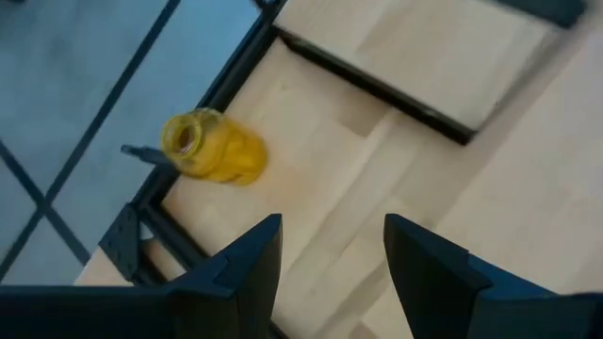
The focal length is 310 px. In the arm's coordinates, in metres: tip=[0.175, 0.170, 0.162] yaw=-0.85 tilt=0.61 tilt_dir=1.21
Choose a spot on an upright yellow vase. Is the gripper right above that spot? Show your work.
Upright yellow vase: pixel (211, 149)
Where the gripper would land: (377, 227)
Gap right in the picture ≈ -0.117 m
Gap up in the picture ≈ 0.060 m
Picture right, in the arm's axes = (cos(yaw), sin(yaw)) = (cos(-0.85), sin(-0.85)) = (0.660, -0.751)
Picture up, in the arm's axes = (-sin(yaw), cos(yaw)) = (0.751, 0.660)
Move = gap right × picture right + gap up × picture up = -0.117 × (0.660, -0.751) + 0.060 × (0.751, 0.660) = (-0.032, 0.127) m
Goal = tip + move = (0.175, 0.170) + (-0.032, 0.127) = (0.143, 0.297) m
Distance to move = √((-0.032)² + 0.127²) = 0.131 m
Lined up (within 0.02 m)? 0.131 ≥ 0.02, so no
